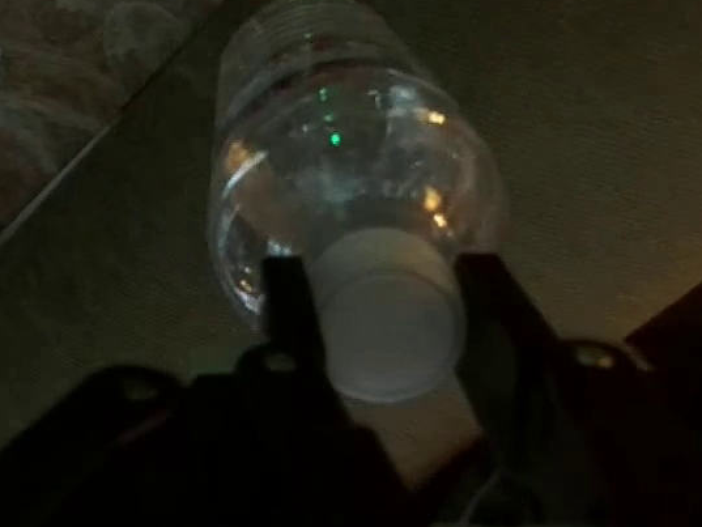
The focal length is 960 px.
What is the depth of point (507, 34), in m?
0.40
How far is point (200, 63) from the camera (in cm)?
47.8
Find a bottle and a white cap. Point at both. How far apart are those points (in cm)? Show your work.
Bottle: pixel (356, 171), depth ~ 20.0 cm
White cap: pixel (384, 283), depth ~ 16.3 cm
Difference across the image ~ 2.0 cm
Depth difference = 20.0 - 16.3 = 3.7 cm
Straight-line distance = sqrt(difference across the image**2 + depth difference**2) = sqrt(2.0**2 + 3.7**2) = 4.2 cm
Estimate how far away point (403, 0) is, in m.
0.41
